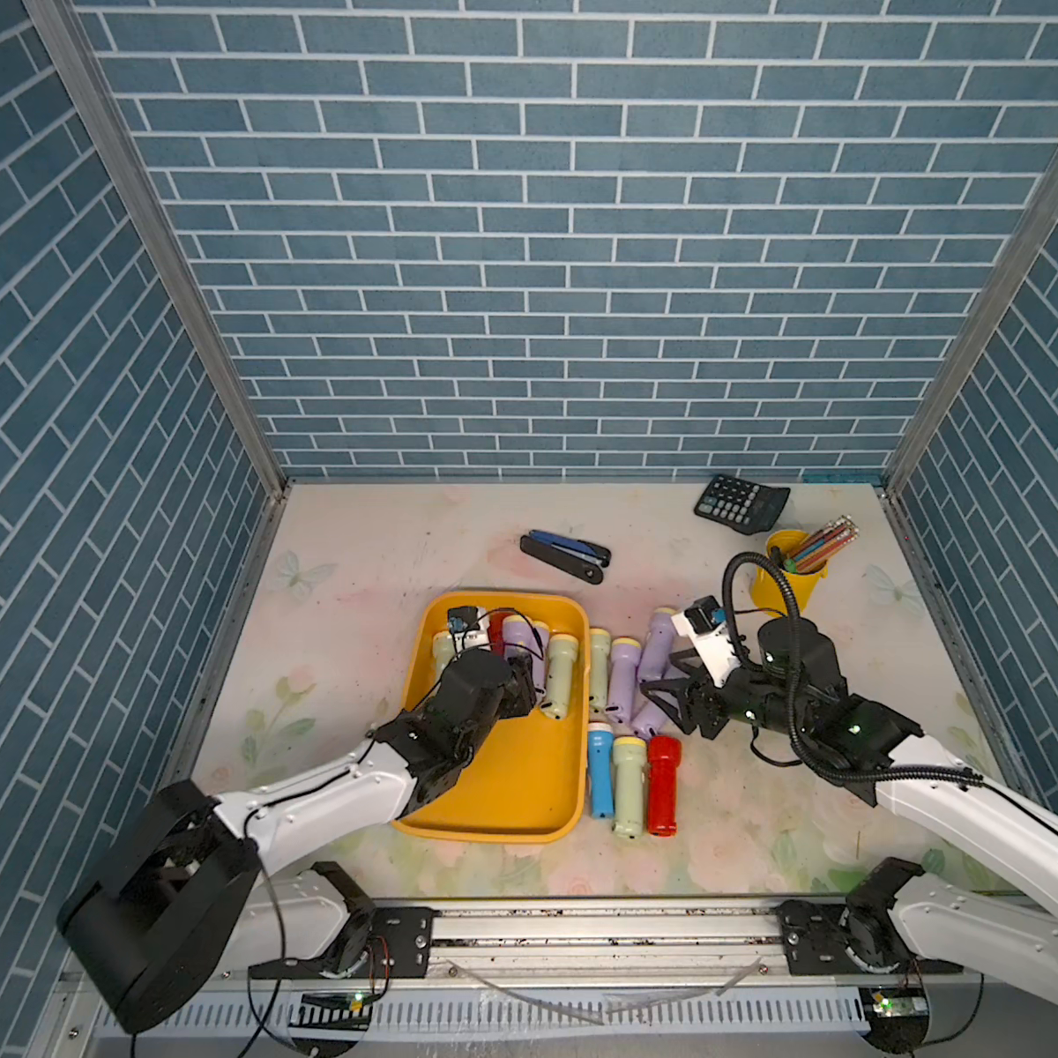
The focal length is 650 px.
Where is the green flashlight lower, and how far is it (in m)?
(630, 822), 0.814 m
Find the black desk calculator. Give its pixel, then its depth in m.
(749, 509), 1.173 m
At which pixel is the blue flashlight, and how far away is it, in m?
(601, 742), 0.878 m
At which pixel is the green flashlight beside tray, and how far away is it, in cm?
(600, 638), 97.8 cm
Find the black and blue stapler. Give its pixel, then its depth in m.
(585, 560), 1.101 m
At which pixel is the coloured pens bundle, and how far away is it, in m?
(832, 538), 0.949 m
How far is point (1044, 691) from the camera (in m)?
0.896
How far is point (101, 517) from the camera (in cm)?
80.4
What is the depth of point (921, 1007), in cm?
74.0
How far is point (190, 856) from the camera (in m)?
0.471
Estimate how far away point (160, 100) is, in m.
0.796
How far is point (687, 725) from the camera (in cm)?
72.1
